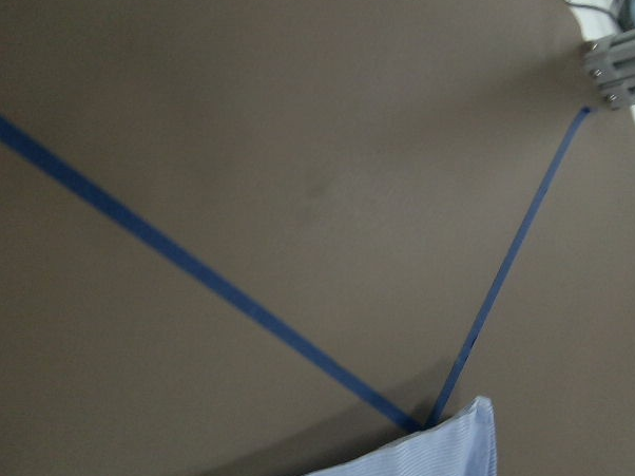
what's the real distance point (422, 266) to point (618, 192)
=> 28.2 cm
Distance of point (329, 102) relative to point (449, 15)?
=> 13.9 cm
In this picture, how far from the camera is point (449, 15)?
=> 37.6 cm
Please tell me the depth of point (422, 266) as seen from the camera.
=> 34.8 cm
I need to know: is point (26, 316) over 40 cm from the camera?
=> no
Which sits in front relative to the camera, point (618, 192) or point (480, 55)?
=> point (480, 55)
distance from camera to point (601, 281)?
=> 47.3 cm
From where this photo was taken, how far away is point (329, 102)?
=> 31.7 cm
